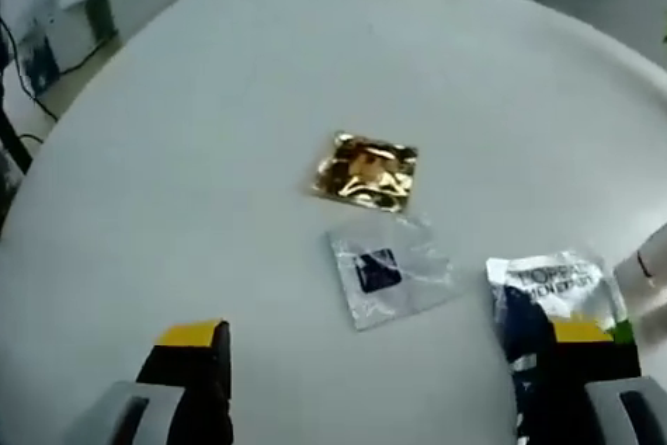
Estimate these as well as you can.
The physical width of the crumpled gold foil packet comes out to 64 millimeters.
A straight line from the black-and-green pouch at (549, 287) to the wide round white desk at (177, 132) would be 310 millimeters long.
